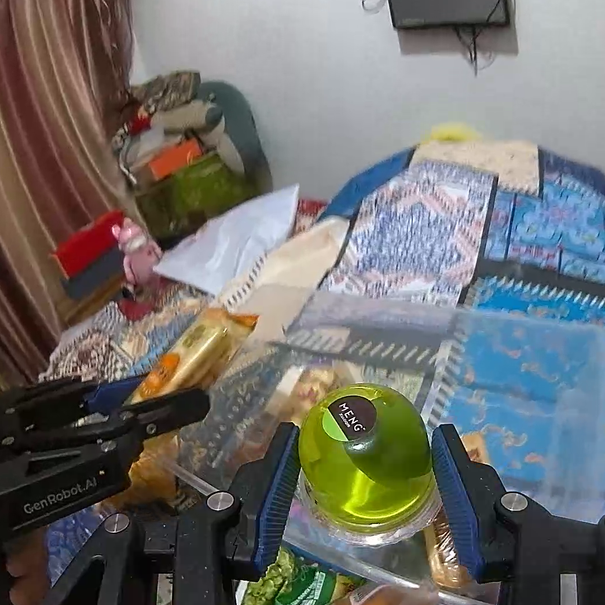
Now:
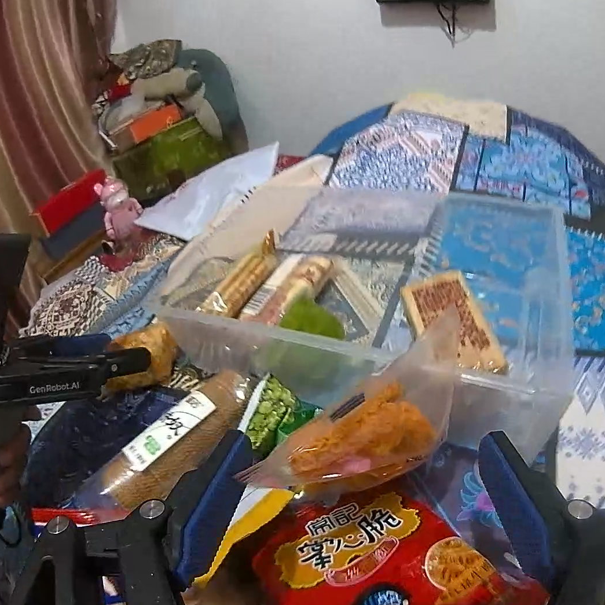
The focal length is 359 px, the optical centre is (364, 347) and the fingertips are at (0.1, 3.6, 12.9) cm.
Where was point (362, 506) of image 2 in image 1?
out of view
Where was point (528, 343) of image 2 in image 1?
[554, 484]
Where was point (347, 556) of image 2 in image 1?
out of view
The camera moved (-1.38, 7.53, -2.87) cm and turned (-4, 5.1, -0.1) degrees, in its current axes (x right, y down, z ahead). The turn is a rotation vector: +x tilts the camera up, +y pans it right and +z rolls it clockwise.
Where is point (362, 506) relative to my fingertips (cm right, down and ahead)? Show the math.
Same point in image 1: out of view, so can't triangulate
Depth ≈ 14.4 cm
Right of the camera ≈ -0.1 cm
Down from the camera ≈ 6.9 cm
Offset = (right, down, depth) − fingertips = (-0.1, 6.9, 14.4) − (0.1, 3.6, 12.9) = (-0.2, 3.3, 1.5) cm
Between the fingers? no
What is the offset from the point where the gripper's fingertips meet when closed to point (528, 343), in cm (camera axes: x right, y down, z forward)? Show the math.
Same point in image 1: (554, 484)
Lens distortion: too large to triangulate
Depth ≈ 23.0 cm
Right of the camera ≈ 11.4 cm
Down from the camera ≈ -0.3 cm
Offset = (right, down, depth) − fingertips = (11.4, -0.3, 23.0) − (0.1, 3.6, 12.9) = (11.3, -3.9, 10.1) cm
Between the fingers? no
